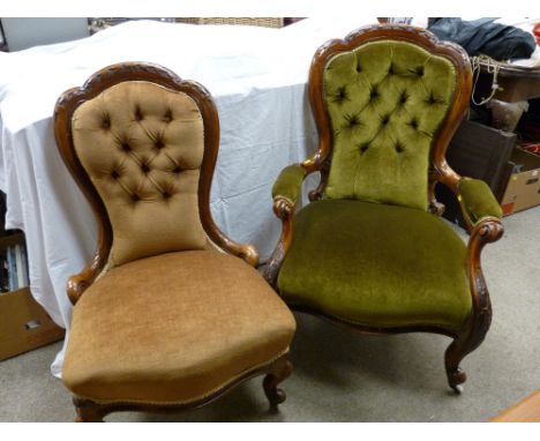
By my estimate, the beige seat cushion at pixel x=173, y=329 is 1.51m from the camera.
By my estimate, the green velvet chair at pixel x=387, y=195 is 2.01m from the camera.
By my estimate, the green seat cushion at pixel x=377, y=264 is 1.72m from the camera.
By my estimate, the wicker basket at pixel x=235, y=21 is 2.45m from the camera.
By my estimate, the carved wooden frame at pixel x=434, y=177 is 2.01m from the camera.
